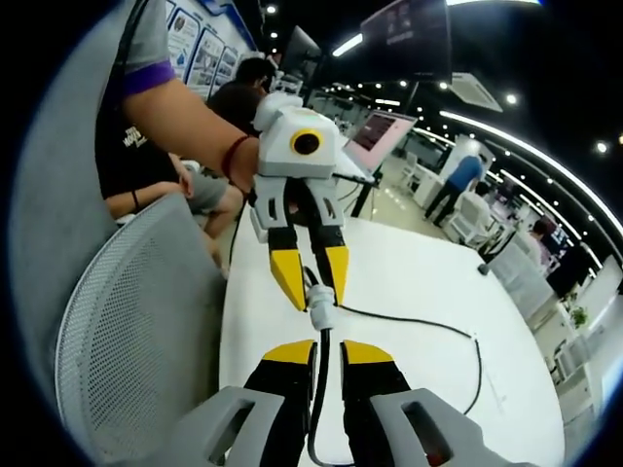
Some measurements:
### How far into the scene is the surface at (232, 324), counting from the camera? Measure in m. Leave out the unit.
0.275

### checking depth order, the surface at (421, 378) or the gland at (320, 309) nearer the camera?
gland at (320, 309)

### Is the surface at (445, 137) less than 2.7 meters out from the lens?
No.

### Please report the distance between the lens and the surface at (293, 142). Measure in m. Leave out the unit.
0.160

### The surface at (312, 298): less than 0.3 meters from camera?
Yes.

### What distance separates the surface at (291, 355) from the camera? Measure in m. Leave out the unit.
0.082

